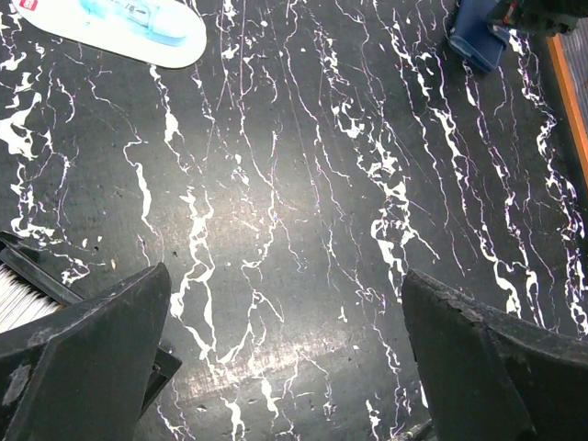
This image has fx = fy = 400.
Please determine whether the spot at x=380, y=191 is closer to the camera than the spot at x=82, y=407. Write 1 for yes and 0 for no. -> 0
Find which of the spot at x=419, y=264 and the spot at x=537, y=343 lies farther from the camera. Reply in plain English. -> Measured from the camera, the farther of the spot at x=419, y=264 and the spot at x=537, y=343 is the spot at x=419, y=264.
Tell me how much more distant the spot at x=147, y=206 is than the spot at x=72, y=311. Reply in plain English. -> The extra depth of the spot at x=147, y=206 over the spot at x=72, y=311 is 251 millimeters.
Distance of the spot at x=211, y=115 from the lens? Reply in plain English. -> The camera's distance to the spot at x=211, y=115 comes out to 382 millimeters.
